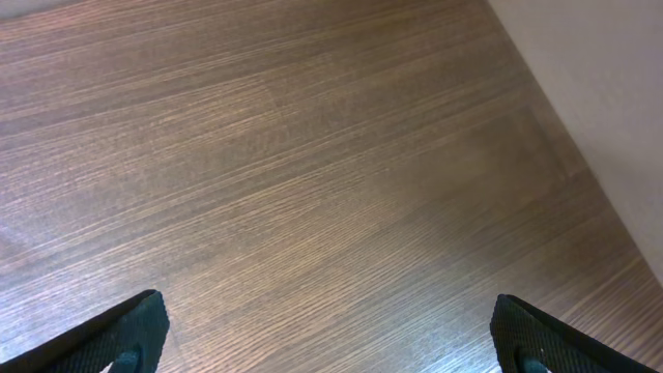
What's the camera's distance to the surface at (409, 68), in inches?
15.3 inches
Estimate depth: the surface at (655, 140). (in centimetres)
34.2 centimetres
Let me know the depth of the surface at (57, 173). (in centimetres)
29.3 centimetres
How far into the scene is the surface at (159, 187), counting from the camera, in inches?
12.1 inches
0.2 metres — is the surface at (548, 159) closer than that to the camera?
no
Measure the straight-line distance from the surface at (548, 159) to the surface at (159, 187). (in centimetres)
43.0 centimetres
